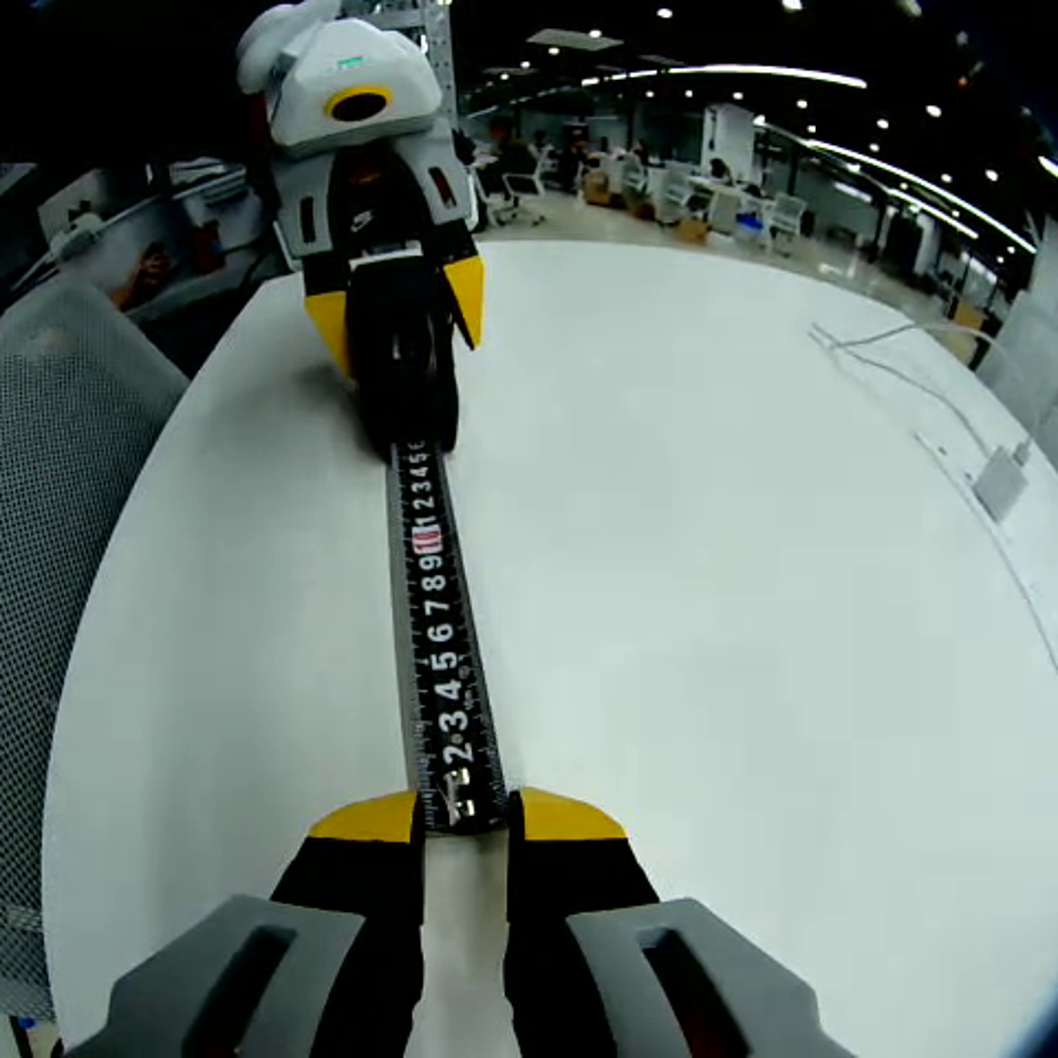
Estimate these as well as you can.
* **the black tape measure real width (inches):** 1
